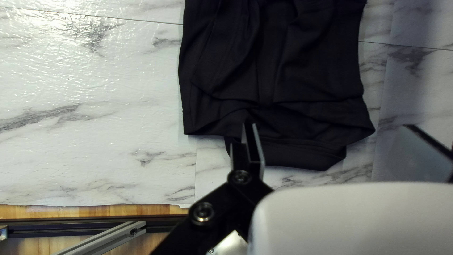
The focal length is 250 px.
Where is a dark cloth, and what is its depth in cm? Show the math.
Position in the image: (269, 75)
Opposite edges: (179, 85), (362, 85)
Apparent size = 362 - 179 = 183 px
Physical size ≈ 27.8 cm
Depth = focal length · physical size / apparent size = 250 · 27.8 / 183 = 38.0 cm
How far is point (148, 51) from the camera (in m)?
0.356
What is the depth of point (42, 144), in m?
0.352
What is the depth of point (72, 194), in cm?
36.8
